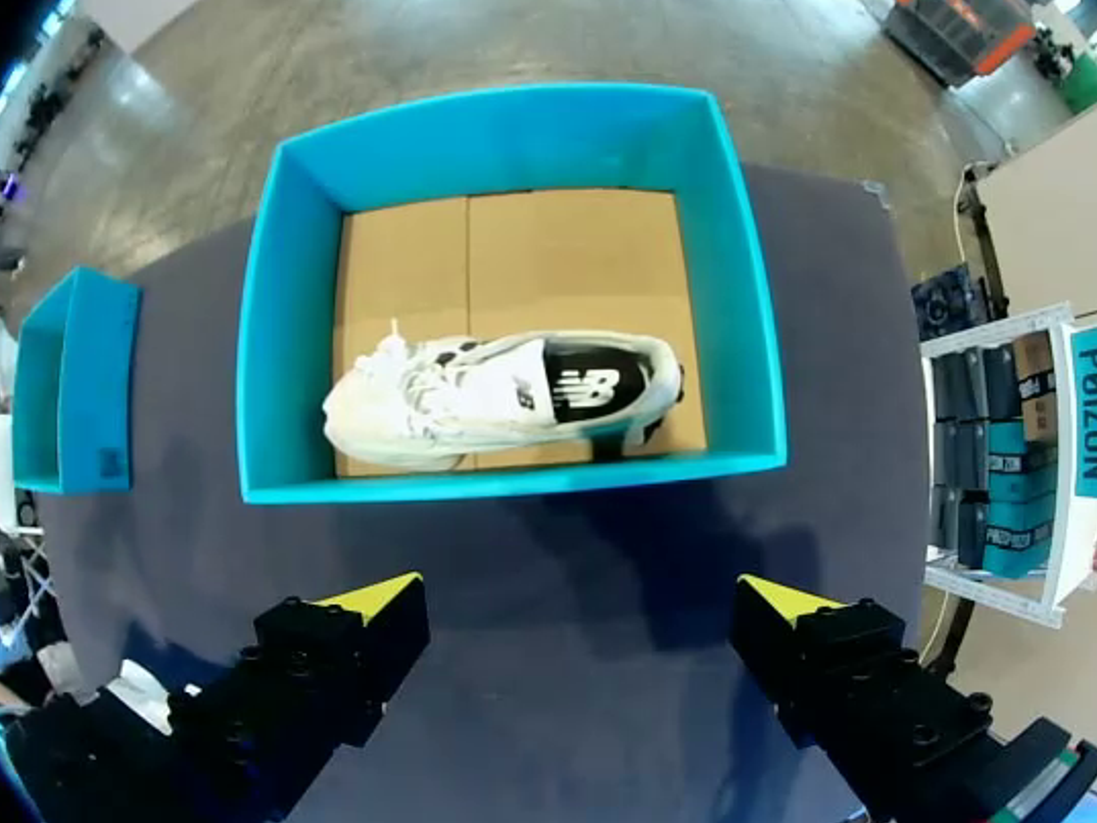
Does a 8 cm opening suffice to grasp the white tongue at (x=505, y=389) across its width?
a: No
b: Yes
b
please estimate depth for the shoe at (x=423, y=405)
a: 68.9 cm
b: 44.4 cm
c: 28.7 cm
c
